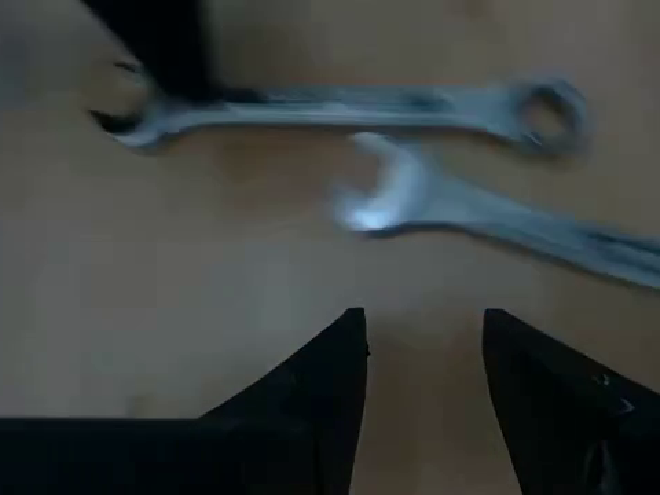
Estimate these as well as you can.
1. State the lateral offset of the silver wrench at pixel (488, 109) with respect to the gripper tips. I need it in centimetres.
right by 2.2cm
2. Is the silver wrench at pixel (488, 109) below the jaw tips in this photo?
no
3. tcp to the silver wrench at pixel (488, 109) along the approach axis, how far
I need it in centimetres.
4.4cm
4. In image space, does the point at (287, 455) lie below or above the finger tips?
below
